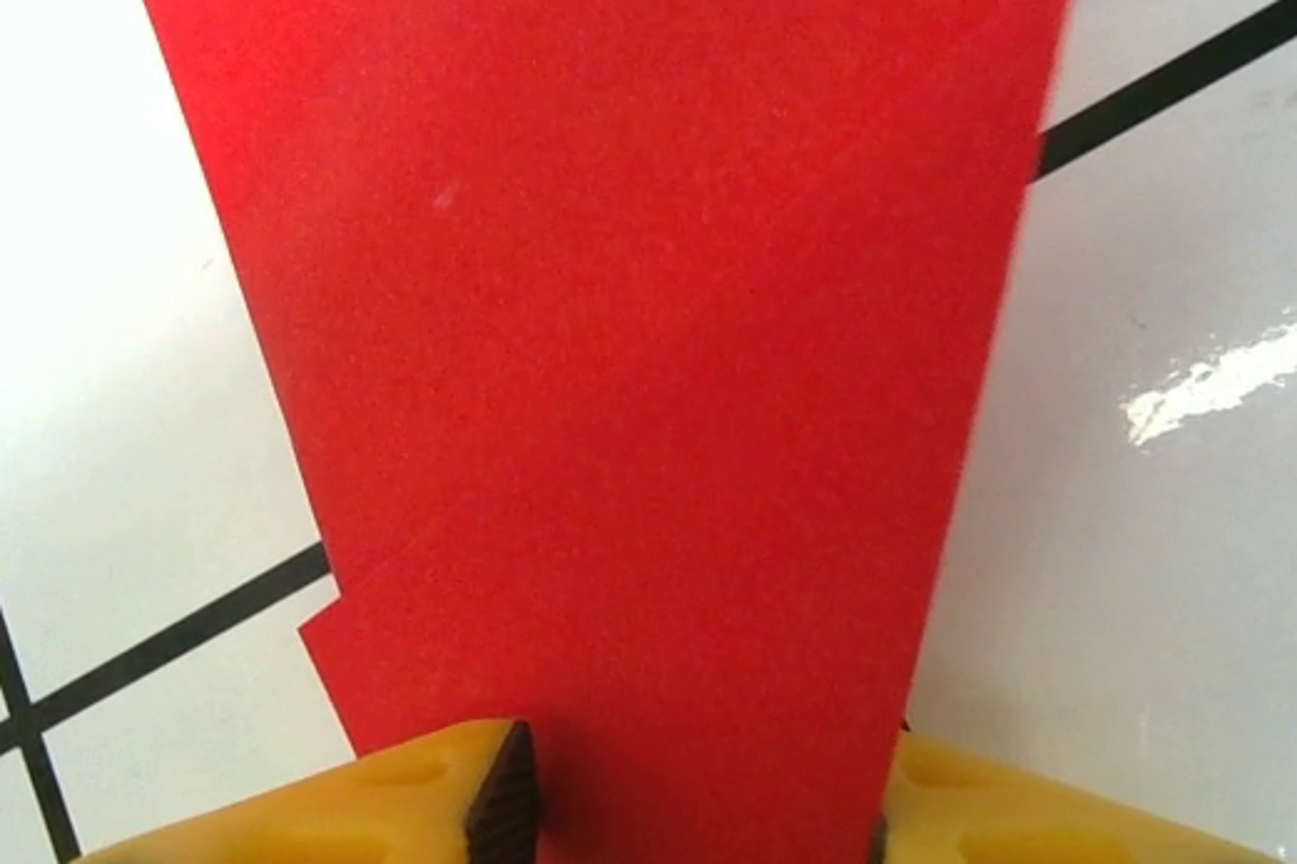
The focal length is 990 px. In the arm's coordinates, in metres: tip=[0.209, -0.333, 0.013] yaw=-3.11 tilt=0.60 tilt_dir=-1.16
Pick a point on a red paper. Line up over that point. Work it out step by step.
Red paper: at (613, 128)
Going straight down, the gripper lands at: (677, 767)
Offset right in the image ≈ -0.007 m
Offset up in the image ≈ 0.063 m
Image right, in the arm's axes = (cos(yaw), sin(yaw)) = (cos(-3.11), sin(-3.11)) = (-1.000, -0.032)
Image up, in the arm's axes = (-sin(yaw), cos(yaw)) = (0.032, -1.000)
Move = offset right × image right + offset up × image up = -0.007 × (-1.000, -0.032) + 0.063 × (0.032, -1.000) = (0.009, -0.063) m
Goal = tip + move = (0.209, -0.333) + (0.009, -0.063) = (0.218, -0.396) m
Length of the move = √(0.009² + (-0.063)²) = 0.064 m
Lined up already (within 0.02 m)? 0.064 ≥ 0.02, so no
